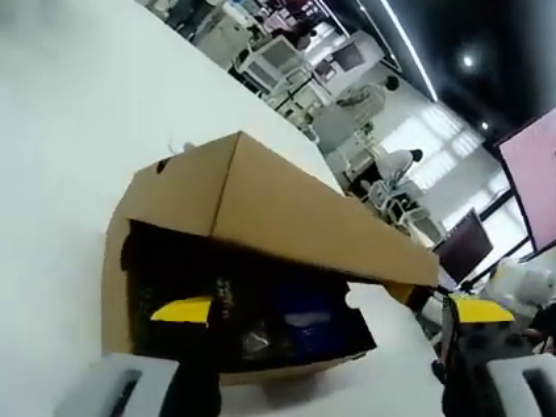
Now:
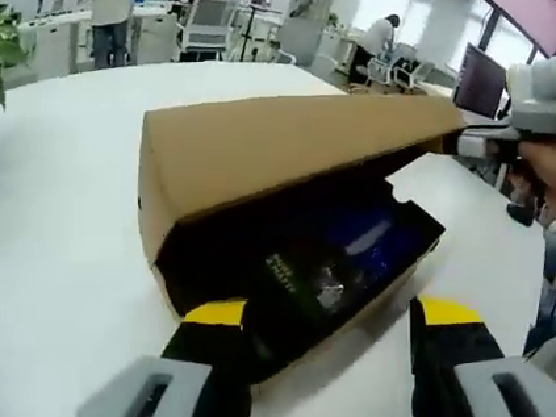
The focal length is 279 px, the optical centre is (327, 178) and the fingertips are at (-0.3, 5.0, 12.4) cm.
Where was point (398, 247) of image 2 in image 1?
[328, 341]
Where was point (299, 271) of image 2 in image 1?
[238, 307]
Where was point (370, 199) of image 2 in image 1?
[325, 290]
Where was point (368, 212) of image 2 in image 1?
[318, 299]
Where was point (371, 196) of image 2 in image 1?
[326, 287]
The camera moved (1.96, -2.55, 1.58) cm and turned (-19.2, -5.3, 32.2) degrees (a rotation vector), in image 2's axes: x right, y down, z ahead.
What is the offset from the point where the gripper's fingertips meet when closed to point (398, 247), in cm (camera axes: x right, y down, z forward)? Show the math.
Match in image 1: (328, 341)
Lens distortion: too large to triangulate
Depth ≈ 31.2 cm
Right of the camera ≈ 8.4 cm
Down from the camera ≈ 8.1 cm
From the fingertips = (right, down, depth) - fingertips = (8.4, 8.1, 31.2) - (-0.3, 5.0, 12.4) = (8.7, 3.1, 18.8) cm
Between the fingers? no
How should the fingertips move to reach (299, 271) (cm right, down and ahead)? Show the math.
Match in image 1: (238, 307)
Lens distortion: too large to triangulate
Depth ≈ 23.6 cm
Right of the camera ≈ -2.5 cm
Down from the camera ≈ 8.2 cm
From the fingertips = (right, down, depth) - fingertips = (-2.5, 8.2, 23.6) - (-0.3, 5.0, 12.4) = (-2.2, 3.2, 11.2) cm
Between the fingers? no
